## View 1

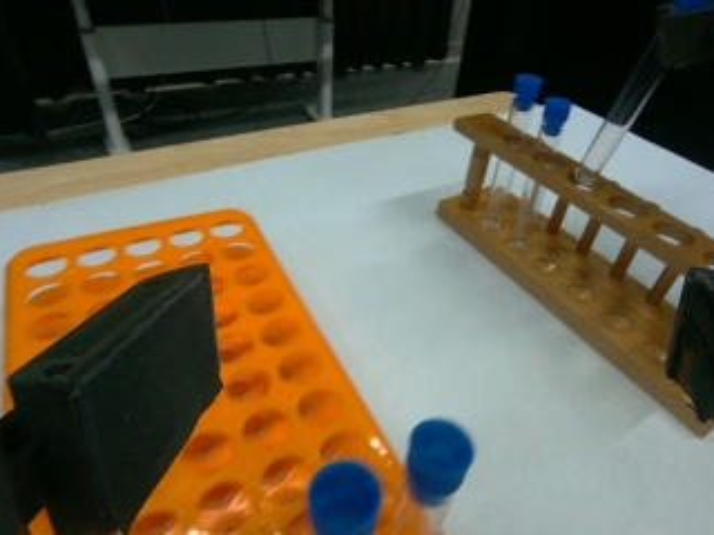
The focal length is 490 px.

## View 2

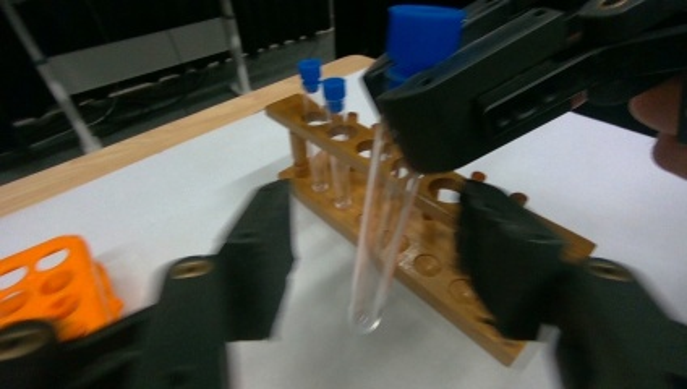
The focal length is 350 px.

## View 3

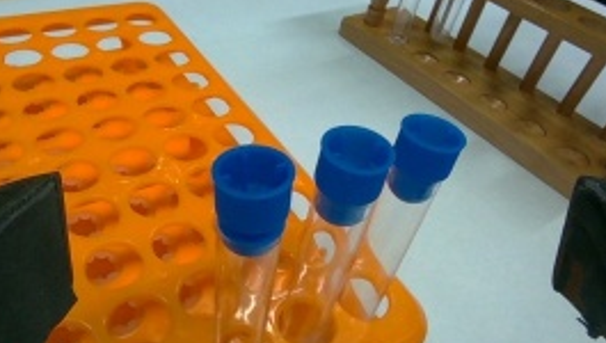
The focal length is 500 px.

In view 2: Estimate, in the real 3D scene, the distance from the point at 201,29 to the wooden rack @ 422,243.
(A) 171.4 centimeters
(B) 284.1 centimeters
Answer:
(A)
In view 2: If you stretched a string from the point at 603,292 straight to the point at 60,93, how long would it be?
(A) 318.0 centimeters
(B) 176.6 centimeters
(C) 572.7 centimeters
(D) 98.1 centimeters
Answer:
(B)
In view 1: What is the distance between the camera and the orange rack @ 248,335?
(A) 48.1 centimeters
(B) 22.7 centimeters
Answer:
(B)
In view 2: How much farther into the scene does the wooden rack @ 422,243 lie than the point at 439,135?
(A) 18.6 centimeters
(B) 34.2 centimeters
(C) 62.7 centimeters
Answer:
(A)
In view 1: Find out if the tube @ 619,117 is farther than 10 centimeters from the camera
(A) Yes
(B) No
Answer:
(A)
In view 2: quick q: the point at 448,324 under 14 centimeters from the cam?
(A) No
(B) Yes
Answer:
(A)
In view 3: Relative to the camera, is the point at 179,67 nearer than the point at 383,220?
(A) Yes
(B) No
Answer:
(B)
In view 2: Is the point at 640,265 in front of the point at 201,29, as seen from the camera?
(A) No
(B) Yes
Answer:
(B)
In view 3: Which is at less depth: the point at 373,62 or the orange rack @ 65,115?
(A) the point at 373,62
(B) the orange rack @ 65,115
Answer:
(B)
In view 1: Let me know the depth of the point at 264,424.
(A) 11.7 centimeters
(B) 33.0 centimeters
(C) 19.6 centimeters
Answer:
(C)
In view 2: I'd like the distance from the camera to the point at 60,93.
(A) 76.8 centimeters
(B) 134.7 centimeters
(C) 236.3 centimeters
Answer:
(B)
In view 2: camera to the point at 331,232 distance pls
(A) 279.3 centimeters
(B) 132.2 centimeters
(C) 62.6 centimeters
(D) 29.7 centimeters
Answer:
(D)
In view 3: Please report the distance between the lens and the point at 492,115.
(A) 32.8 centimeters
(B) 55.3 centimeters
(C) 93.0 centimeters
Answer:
(A)
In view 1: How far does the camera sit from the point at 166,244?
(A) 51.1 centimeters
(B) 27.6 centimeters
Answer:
(B)
